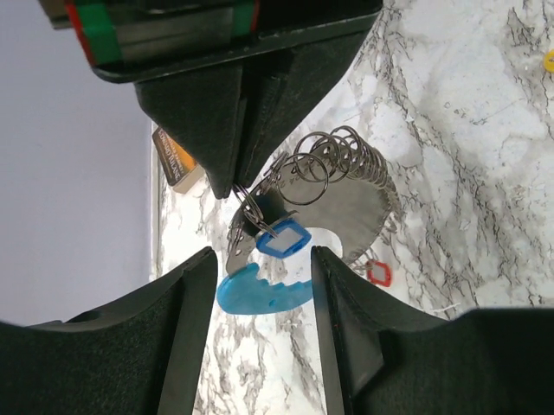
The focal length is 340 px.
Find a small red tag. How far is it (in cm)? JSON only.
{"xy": [379, 276], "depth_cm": 35.2}
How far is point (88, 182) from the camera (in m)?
0.496
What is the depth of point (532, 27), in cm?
30.6
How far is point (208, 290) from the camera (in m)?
0.127
